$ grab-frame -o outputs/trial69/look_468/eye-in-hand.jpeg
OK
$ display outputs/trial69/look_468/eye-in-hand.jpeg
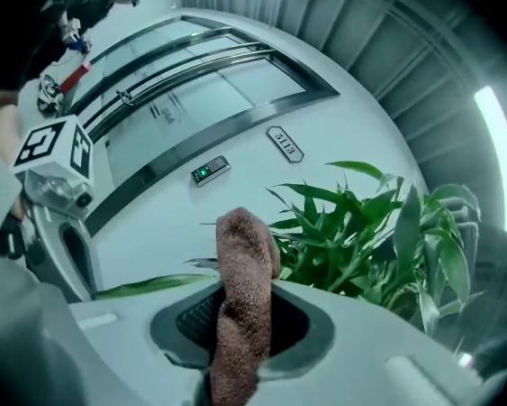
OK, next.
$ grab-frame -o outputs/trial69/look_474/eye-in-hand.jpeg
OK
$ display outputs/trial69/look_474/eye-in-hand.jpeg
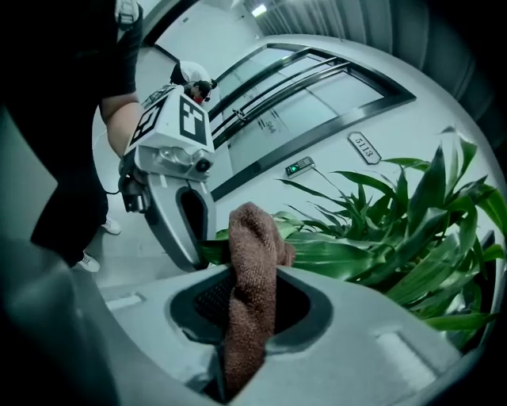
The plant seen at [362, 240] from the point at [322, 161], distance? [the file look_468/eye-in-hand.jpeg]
62.6 cm
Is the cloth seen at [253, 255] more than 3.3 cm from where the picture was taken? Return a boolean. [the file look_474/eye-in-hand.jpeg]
true
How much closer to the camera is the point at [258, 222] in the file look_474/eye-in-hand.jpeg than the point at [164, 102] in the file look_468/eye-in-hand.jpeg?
70.8 cm
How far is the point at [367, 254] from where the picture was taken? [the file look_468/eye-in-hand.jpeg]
19.9 cm
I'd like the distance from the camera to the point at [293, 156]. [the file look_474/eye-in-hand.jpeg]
80.1 cm
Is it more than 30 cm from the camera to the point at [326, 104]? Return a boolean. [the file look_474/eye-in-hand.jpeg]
true
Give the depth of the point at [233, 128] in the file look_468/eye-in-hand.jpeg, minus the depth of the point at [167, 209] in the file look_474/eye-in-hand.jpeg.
63.7 cm
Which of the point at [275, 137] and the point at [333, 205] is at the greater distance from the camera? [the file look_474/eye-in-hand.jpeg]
the point at [275, 137]
